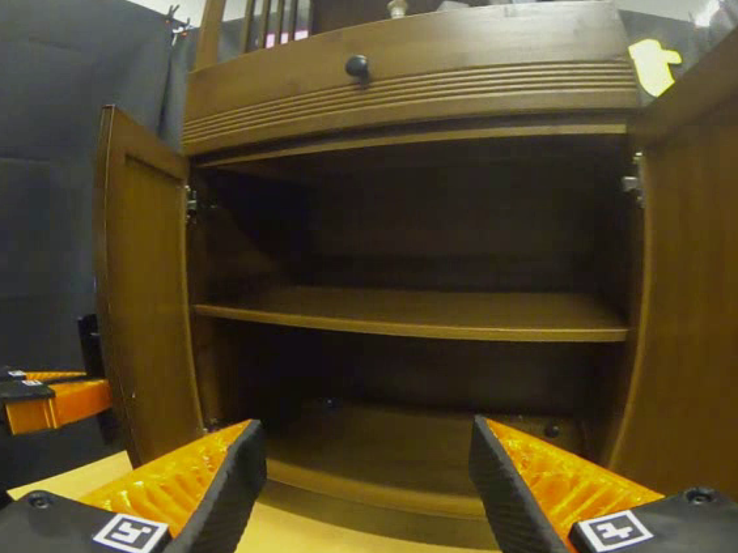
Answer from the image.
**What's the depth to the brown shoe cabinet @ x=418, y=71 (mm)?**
406 millimeters

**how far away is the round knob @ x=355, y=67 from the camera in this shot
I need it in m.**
0.416 meters

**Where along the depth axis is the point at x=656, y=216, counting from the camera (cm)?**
29.4 centimeters

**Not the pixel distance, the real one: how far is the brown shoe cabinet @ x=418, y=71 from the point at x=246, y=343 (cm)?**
56.8 centimeters

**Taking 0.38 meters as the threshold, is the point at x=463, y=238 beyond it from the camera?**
yes

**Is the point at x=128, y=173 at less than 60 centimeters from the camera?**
yes

